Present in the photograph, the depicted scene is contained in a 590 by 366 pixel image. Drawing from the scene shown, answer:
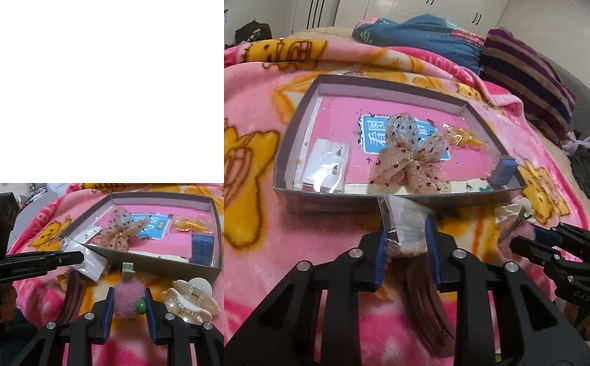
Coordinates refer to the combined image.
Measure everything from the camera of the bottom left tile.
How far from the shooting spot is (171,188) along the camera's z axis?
0.344 metres

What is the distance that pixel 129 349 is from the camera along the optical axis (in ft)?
0.436

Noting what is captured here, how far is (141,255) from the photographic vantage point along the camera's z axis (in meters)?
0.155

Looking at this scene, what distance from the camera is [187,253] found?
17.5 cm

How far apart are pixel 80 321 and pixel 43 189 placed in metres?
1.513

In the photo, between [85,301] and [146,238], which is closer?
[85,301]

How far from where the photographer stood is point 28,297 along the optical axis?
0.250 m

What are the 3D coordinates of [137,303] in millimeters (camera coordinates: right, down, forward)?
(20, 23, 100)

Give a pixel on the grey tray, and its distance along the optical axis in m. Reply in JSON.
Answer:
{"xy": [172, 266], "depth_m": 0.141}

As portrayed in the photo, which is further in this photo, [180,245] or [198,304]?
[180,245]

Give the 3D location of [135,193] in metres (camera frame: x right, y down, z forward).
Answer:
(0.060, -0.227, 0.310)

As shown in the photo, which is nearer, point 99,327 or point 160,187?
point 99,327

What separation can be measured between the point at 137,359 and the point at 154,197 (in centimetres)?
35.6

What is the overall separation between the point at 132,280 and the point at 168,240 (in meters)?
0.137

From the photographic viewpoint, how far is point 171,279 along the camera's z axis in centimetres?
16.3

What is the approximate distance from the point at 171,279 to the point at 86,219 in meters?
0.264

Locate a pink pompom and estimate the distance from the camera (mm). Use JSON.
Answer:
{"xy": [128, 300], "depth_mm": 105}

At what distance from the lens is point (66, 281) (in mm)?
218

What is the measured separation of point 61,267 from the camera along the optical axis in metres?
0.258
